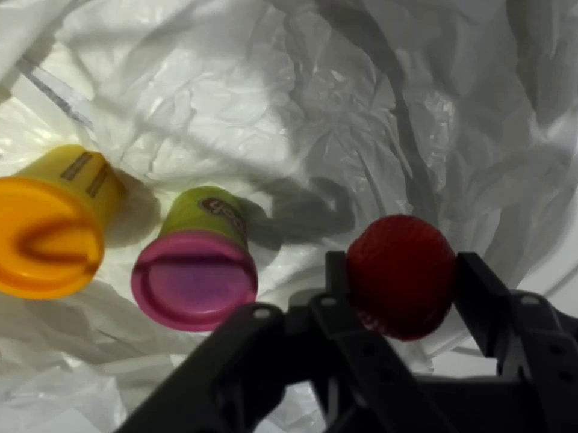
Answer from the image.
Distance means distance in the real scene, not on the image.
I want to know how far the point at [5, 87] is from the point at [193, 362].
15.4 cm.
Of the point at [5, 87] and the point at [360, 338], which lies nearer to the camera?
The point at [360, 338].
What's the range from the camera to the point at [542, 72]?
16.0 cm.
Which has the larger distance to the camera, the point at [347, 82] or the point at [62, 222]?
The point at [347, 82].
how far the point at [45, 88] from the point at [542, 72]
19.8 cm.
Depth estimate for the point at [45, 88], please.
19.1 cm.
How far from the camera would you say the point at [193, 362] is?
10.0 cm.
